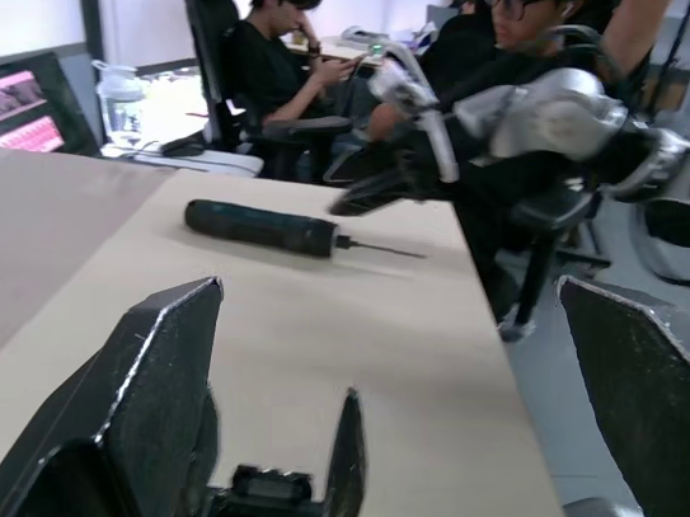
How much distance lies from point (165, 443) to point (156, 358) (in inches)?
0.51

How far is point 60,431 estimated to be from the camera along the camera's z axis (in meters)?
0.058

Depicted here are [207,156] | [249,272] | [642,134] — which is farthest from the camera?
[207,156]

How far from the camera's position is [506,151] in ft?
1.388

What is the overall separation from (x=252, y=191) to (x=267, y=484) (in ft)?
1.658

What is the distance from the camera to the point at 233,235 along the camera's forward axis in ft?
1.778

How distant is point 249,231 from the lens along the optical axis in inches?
21.13

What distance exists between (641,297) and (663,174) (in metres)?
0.372

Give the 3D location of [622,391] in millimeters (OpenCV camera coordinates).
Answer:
(44, 21, 78)

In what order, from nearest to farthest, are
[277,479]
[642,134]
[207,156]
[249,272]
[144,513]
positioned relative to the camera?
1. [144,513]
2. [277,479]
3. [642,134]
4. [249,272]
5. [207,156]

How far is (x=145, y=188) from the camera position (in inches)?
25.43

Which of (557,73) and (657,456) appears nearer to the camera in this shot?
(657,456)

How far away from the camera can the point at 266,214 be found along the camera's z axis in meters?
0.542

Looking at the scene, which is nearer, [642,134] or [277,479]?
[277,479]

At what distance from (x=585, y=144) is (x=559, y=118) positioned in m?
0.031

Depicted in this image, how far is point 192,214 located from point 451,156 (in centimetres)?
29.2

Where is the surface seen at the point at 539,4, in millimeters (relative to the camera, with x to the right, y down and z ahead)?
(342, -447, 866)

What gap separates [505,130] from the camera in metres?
0.413

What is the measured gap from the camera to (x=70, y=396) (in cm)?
6.3

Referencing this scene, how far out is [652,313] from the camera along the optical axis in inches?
2.86

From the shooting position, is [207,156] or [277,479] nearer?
[277,479]

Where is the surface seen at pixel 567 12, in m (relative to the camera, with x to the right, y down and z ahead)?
(0.395, -0.438, 0.873)

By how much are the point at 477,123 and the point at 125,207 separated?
0.414 m
